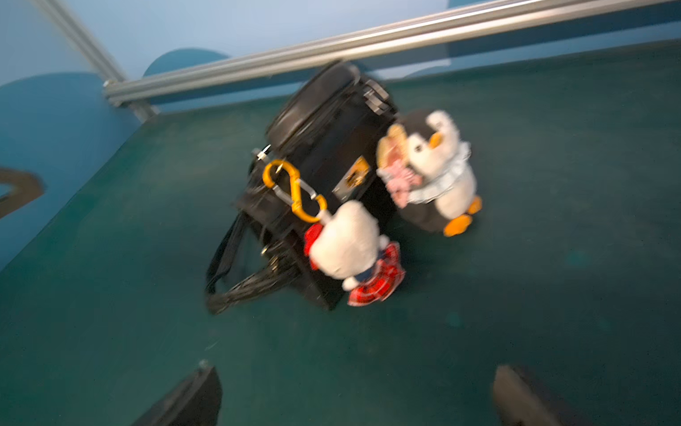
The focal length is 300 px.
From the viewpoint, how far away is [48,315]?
0.45 meters

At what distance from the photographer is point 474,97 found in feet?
1.45

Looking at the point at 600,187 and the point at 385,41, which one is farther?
the point at 385,41

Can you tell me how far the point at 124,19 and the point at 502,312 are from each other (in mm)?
846

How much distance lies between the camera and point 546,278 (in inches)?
10.14

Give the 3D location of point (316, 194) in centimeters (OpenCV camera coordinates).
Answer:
(-2.0, -1.5, 25.8)

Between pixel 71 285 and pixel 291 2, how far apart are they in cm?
55.5

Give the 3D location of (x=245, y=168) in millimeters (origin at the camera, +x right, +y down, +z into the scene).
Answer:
(-162, -71, 524)

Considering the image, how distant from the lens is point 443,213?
11.44 inches

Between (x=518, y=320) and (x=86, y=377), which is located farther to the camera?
(x=86, y=377)

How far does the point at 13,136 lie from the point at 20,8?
242 mm

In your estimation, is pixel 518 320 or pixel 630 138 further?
pixel 630 138

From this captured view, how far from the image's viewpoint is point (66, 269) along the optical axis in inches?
20.08

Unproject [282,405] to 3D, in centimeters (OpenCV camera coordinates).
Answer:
(-5.2, 16.2, 26.6)

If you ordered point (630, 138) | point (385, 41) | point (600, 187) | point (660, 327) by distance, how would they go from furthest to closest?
point (385, 41) > point (630, 138) > point (600, 187) > point (660, 327)

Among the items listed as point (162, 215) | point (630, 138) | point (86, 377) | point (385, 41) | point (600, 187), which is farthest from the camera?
point (162, 215)

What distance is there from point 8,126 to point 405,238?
0.81 meters

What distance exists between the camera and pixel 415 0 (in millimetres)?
445

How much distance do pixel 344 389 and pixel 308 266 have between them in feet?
0.34

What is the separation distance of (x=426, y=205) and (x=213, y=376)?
23.3 centimetres

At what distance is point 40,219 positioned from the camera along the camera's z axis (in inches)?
25.55

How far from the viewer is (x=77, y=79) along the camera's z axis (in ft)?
2.36

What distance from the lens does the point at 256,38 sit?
584 millimetres
